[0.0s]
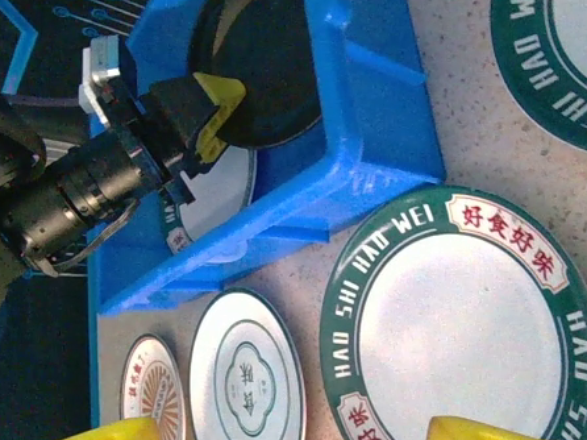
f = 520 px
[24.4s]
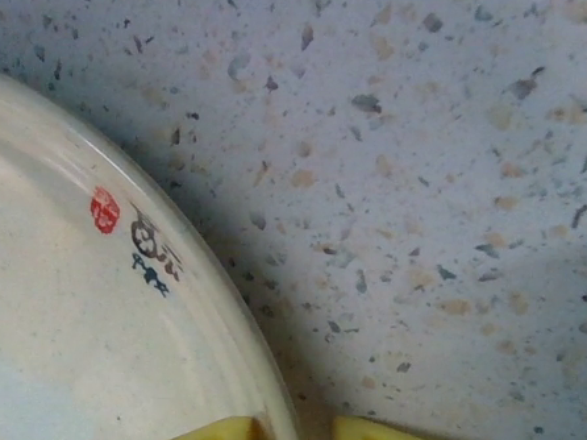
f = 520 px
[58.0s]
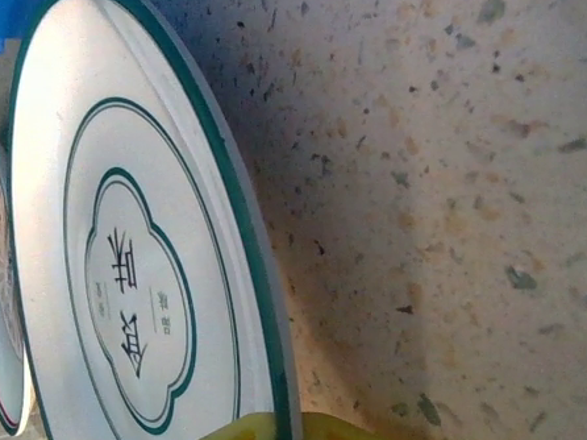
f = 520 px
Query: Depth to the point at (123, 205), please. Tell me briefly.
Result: Depth: 14.9 centimetres.
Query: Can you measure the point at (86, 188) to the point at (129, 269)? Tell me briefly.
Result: About 3.3 centimetres apart.
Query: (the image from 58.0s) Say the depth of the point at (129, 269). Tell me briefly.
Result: Somewhere near 15.2 centimetres.
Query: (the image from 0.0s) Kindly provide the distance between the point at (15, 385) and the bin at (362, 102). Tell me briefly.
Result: They're about 74.0 centimetres apart.
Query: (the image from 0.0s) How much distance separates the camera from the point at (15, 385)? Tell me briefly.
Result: Its depth is about 75.3 centimetres.
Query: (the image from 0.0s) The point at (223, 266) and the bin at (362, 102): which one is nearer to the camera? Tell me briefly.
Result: The bin at (362, 102), by the look of it.
